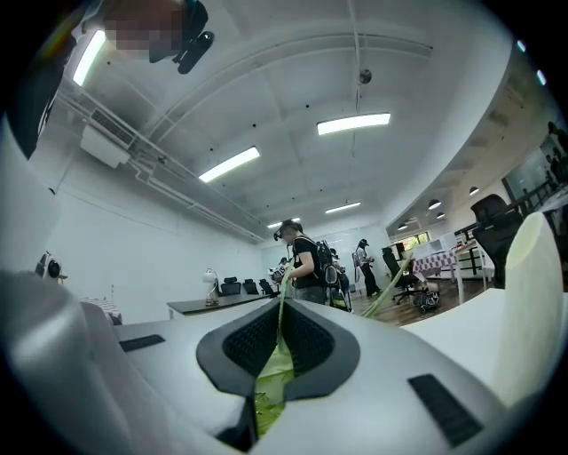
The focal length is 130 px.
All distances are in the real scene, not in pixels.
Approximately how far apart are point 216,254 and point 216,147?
2.943m

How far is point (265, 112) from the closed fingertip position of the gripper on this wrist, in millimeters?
2955

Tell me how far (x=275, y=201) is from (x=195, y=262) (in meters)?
3.389

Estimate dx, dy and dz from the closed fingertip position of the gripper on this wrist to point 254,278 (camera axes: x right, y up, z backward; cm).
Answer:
(-123.3, -190.5, -519.6)

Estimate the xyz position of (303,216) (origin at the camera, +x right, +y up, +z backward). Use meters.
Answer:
(0.878, 0.660, -5.916)

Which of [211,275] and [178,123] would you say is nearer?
[211,275]

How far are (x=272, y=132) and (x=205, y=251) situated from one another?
11.340ft

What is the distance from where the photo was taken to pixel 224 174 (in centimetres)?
334.3

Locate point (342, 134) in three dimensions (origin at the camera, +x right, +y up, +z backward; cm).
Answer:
(134.9, 225.3, -259.1)

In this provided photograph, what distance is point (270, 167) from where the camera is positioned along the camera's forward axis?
3404mm

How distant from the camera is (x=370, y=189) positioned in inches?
193.38

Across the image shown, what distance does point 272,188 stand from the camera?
429.8cm

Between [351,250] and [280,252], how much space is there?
2.999 metres

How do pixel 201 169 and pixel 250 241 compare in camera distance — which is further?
pixel 250 241

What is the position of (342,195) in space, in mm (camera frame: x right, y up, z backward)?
(2350, 1468, -5104)

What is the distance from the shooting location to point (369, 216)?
4971 mm

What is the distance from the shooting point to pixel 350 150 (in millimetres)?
3056

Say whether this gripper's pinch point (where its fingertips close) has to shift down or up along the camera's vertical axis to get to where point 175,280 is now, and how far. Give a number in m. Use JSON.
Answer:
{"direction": "down", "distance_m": 1.048}

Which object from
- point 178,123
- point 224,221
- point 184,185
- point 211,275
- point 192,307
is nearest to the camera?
point 192,307

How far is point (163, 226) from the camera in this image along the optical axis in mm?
2445

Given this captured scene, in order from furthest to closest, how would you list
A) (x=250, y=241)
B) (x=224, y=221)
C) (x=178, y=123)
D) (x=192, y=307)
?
(x=250, y=241), (x=224, y=221), (x=178, y=123), (x=192, y=307)

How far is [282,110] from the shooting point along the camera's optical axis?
2.003 m

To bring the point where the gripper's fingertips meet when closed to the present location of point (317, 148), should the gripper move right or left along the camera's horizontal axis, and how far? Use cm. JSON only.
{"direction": "right", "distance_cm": 82.7}

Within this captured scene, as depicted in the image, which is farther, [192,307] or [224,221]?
[224,221]

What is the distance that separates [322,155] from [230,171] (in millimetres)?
2502

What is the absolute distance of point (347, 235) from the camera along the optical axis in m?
5.149

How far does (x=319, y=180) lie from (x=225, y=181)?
2.943 meters
